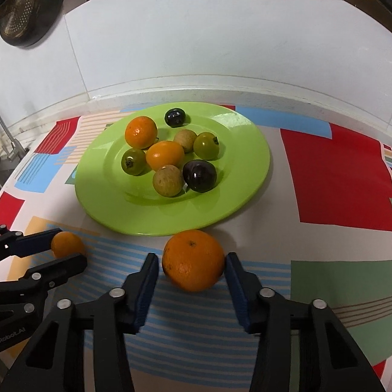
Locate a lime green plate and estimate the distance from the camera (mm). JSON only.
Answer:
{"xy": [218, 205], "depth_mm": 145}

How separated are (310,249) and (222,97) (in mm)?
234

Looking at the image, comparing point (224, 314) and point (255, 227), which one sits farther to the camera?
point (255, 227)

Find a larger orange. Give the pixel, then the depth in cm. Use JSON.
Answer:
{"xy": [193, 259], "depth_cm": 10.1}

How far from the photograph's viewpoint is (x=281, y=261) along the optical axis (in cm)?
12.9

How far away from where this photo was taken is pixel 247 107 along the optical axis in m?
0.25

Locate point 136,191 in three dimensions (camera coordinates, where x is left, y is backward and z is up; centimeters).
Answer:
(5.8, -17.7, 0.5)

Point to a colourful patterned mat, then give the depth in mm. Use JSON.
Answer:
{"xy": [336, 187], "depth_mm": 170}

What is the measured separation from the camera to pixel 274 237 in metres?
0.14

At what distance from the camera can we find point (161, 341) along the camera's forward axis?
0.10 metres

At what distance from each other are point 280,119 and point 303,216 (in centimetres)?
16.0

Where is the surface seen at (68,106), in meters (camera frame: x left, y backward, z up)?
(0.267, -0.293, 0.195)

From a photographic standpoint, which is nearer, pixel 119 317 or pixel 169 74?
pixel 119 317

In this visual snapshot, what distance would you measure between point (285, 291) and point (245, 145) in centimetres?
14.9

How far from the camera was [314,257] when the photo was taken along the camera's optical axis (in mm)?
127

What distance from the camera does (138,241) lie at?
147 millimetres

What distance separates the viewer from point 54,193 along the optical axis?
7.62 inches

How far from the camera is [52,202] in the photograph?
0.605 feet

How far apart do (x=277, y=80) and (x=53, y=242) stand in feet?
1.11

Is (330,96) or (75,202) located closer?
(75,202)
